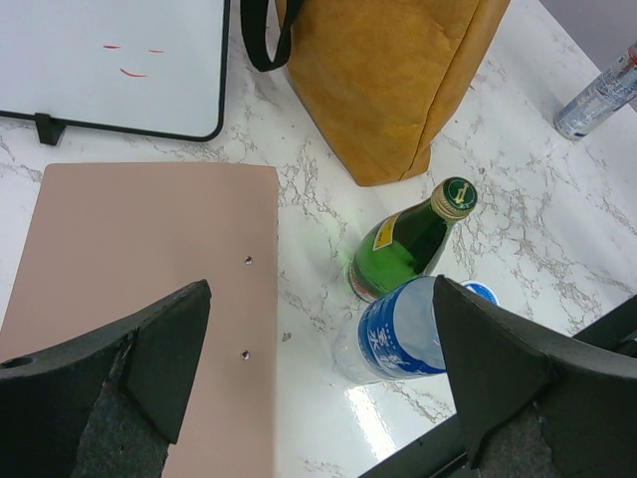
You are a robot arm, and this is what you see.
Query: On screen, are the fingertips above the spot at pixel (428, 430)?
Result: Yes
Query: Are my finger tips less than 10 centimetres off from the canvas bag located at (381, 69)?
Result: No
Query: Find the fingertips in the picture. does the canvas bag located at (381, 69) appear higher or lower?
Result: Higher
